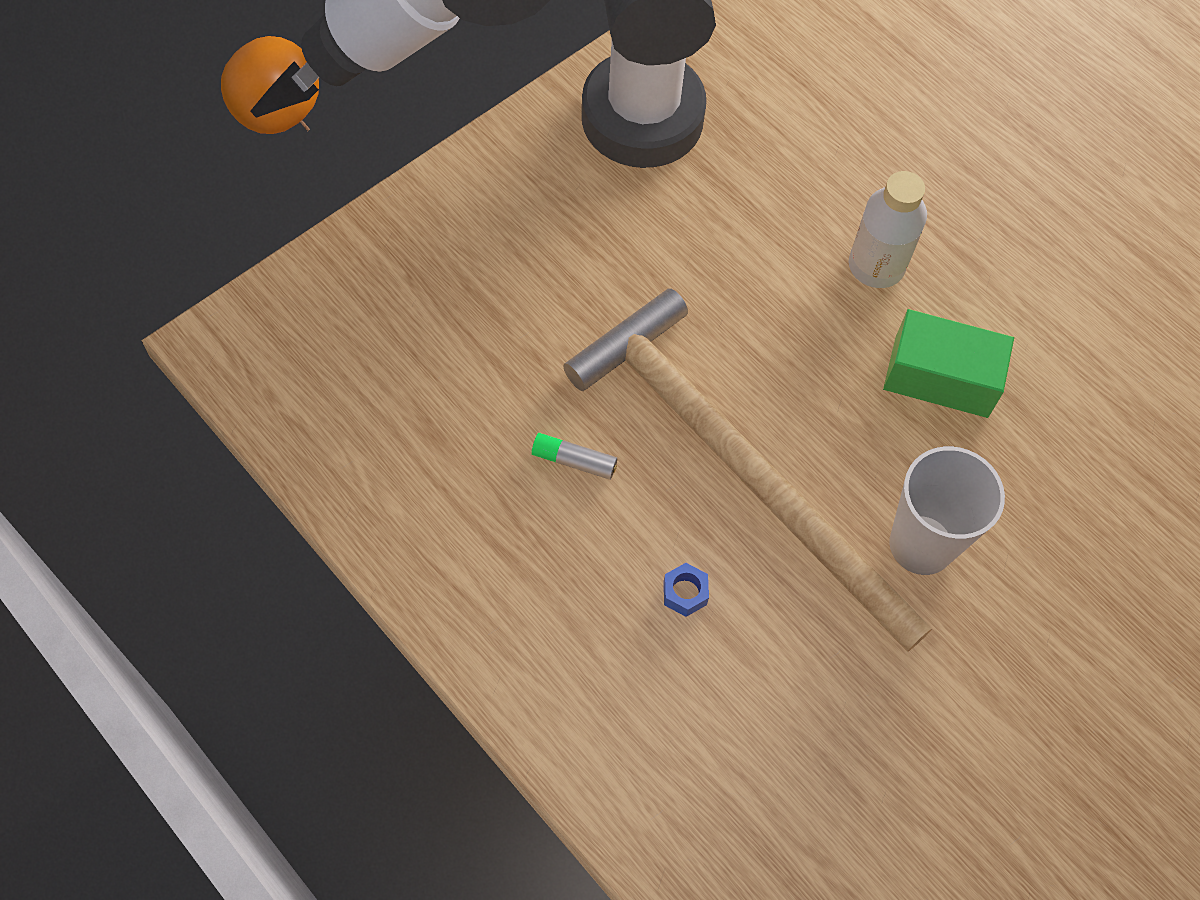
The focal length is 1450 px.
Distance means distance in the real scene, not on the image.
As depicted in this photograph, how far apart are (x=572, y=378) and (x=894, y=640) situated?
1.055 feet

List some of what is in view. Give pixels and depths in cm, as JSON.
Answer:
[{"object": "block", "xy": [949, 363], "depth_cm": 112.8}, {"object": "battery", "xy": [574, 456], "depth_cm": 111.6}]

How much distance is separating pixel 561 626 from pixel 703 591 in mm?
108

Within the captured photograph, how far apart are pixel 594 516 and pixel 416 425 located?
16.0 cm

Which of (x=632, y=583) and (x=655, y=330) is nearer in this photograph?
(x=632, y=583)

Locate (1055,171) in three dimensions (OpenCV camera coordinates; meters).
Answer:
(0.399, -0.244, 1.270)

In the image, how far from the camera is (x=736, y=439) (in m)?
1.118

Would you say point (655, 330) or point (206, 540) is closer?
point (655, 330)

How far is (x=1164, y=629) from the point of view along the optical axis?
1.089 metres

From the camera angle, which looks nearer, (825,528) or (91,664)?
(91,664)

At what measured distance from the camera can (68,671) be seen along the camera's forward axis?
33.11 inches

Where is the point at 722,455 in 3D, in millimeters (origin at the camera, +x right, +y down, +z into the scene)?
(95, 4, 1121)

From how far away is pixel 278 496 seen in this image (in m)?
1.113

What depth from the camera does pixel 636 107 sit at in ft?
3.993

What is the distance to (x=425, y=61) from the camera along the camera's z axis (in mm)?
2209

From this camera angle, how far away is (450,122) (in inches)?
85.05

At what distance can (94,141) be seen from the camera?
212.5 centimetres

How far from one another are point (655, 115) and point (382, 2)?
0.916 ft
